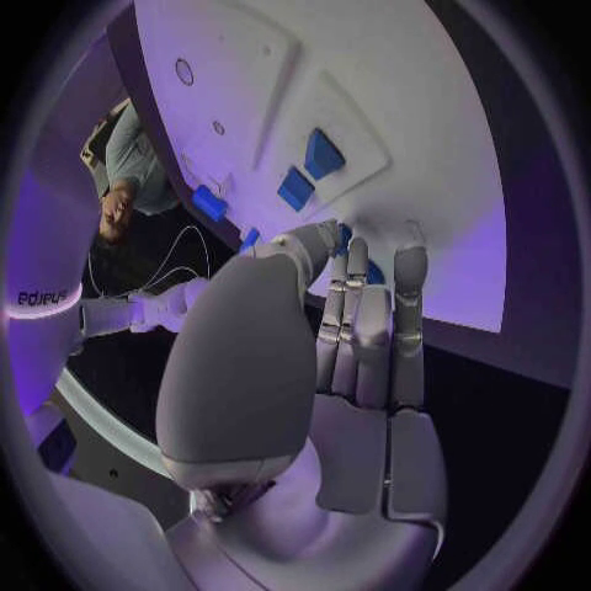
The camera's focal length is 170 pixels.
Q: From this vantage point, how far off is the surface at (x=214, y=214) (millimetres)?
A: 253 millimetres
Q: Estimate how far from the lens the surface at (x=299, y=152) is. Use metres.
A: 0.097 metres
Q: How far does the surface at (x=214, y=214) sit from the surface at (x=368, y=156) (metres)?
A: 0.259 metres
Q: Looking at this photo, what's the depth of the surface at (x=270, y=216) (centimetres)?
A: 20.8 centimetres
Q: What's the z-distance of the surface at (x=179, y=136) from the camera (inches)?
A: 5.9 inches
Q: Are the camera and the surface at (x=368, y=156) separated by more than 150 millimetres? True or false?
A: false
